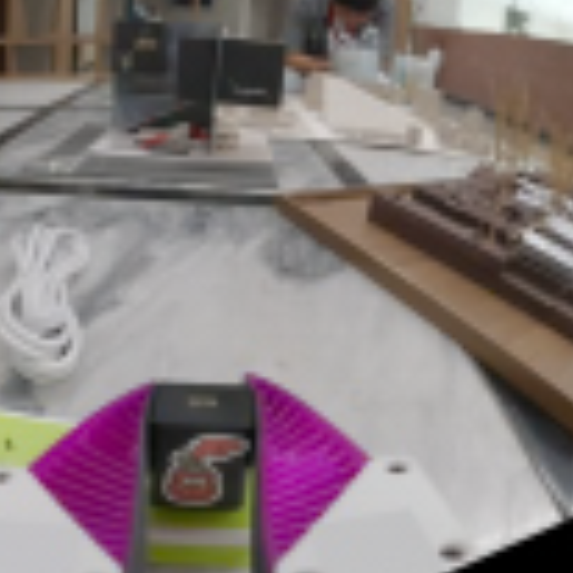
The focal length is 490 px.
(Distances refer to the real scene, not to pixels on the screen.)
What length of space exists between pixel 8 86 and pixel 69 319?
1465 mm

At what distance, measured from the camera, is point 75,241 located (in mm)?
393

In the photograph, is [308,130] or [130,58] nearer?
[130,58]

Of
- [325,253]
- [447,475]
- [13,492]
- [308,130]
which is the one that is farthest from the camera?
[308,130]

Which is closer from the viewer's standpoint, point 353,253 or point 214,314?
point 214,314

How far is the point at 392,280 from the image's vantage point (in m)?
0.43

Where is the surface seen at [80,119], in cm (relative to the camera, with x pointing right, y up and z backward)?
(-42.8, 34.7, -91.5)

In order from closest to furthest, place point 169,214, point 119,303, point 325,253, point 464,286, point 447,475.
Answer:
point 447,475 → point 119,303 → point 464,286 → point 325,253 → point 169,214

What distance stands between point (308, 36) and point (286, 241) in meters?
1.78

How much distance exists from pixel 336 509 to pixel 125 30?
830mm

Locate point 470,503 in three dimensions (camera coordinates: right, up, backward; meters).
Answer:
(0.107, -0.123, -0.235)

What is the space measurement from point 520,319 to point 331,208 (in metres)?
0.28

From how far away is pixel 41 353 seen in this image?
25.4 centimetres

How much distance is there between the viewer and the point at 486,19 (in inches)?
246.23

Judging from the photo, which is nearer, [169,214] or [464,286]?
[464,286]

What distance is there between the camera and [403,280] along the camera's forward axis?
417 millimetres

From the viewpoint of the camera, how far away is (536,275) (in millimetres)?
422

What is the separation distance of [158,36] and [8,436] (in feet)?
2.43

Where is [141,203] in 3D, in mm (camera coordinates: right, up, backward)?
(-168, 96, -545)

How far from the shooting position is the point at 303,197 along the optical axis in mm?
578

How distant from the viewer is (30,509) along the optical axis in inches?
3.21

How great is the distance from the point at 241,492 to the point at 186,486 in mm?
19

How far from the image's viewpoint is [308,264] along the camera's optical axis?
1.520 ft
